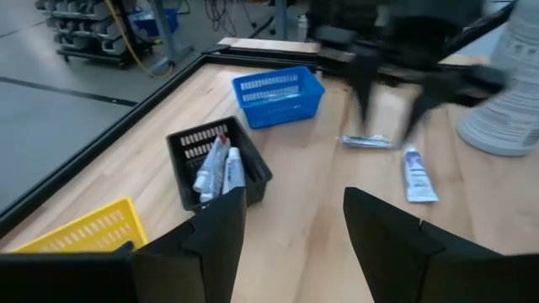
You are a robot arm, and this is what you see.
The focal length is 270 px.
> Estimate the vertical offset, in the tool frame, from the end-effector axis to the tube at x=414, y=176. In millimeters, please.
You'd move 102 millimeters down.
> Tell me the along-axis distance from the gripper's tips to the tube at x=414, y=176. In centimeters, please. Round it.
Close to 25 centimeters.
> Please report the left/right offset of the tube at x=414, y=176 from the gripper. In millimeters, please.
Something like 187 millimeters right.
